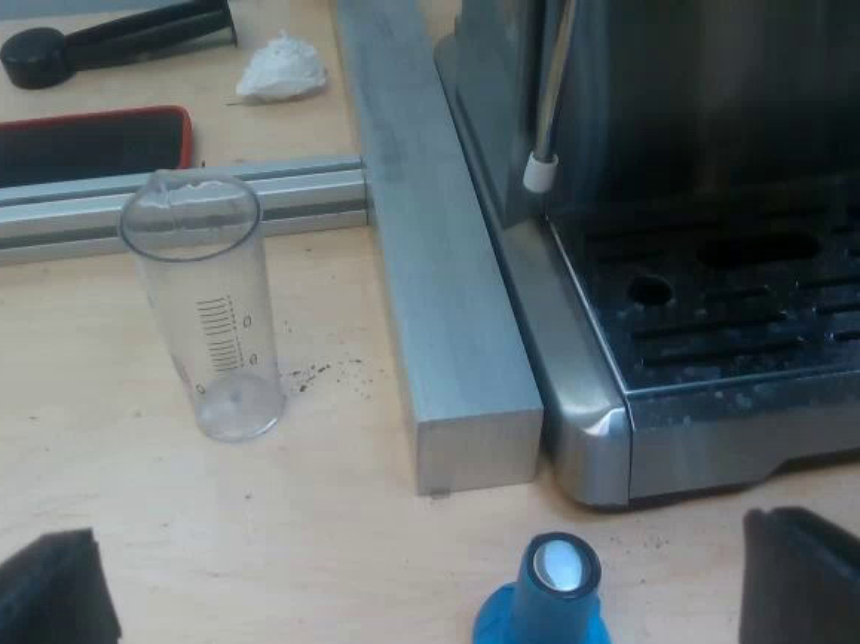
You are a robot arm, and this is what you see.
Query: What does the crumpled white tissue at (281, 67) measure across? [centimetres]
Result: 5.2 centimeters
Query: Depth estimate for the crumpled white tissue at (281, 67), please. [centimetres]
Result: 57.7 centimeters
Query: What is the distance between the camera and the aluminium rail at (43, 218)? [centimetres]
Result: 47.3 centimeters
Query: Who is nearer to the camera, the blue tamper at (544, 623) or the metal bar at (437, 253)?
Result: the blue tamper
